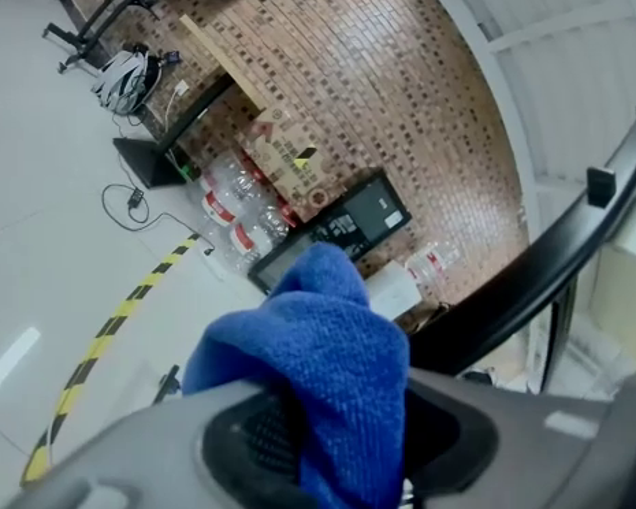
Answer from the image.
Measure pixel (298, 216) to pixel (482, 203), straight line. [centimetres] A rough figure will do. about 174 centimetres
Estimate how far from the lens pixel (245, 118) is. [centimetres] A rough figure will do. about 128 centimetres
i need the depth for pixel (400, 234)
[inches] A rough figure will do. about 67 inches
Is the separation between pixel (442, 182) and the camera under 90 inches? yep
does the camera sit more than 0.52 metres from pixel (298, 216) yep
